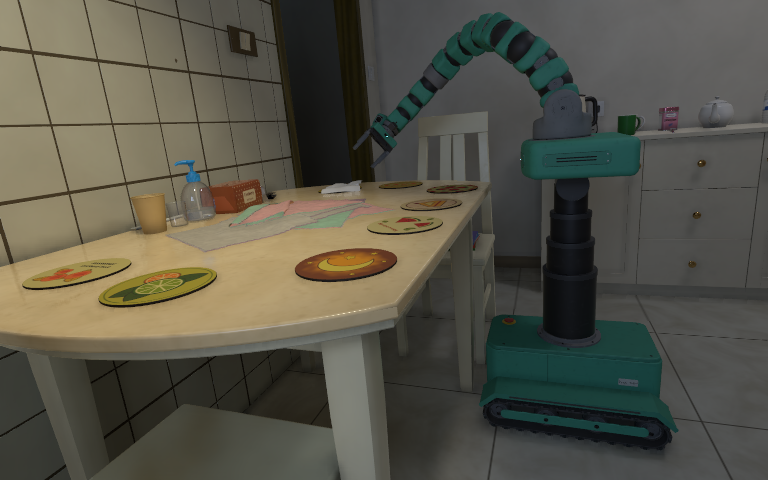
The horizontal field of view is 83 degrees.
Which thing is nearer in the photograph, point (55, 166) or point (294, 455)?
point (294, 455)

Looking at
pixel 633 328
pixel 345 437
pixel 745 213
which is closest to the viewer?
pixel 345 437

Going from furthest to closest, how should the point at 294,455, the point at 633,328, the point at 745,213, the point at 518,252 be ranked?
the point at 518,252 → the point at 745,213 → the point at 633,328 → the point at 294,455

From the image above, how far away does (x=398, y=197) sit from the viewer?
1290mm

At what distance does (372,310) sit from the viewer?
1.647ft

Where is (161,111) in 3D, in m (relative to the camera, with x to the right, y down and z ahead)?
(-0.632, -0.365, 1.234)

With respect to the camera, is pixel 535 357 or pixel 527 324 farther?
pixel 527 324

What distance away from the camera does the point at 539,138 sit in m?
1.28

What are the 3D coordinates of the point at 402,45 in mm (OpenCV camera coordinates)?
(117, -1226, 2740)

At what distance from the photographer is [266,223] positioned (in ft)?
3.31

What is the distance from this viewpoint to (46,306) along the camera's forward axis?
602 millimetres

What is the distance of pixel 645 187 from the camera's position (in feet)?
6.92

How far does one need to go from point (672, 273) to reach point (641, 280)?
140 millimetres

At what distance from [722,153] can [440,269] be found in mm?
1432

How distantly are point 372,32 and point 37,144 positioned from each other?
2236mm

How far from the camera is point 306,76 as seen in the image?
364.2cm

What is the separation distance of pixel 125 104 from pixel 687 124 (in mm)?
2631

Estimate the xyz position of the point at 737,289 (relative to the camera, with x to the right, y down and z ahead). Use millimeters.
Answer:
(1723, 241, 2119)

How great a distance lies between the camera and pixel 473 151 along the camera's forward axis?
9.066 ft

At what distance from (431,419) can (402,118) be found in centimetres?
106.9

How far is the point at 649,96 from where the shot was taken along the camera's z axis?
2.38m

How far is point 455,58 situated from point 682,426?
54.25 inches

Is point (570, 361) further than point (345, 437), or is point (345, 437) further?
point (570, 361)
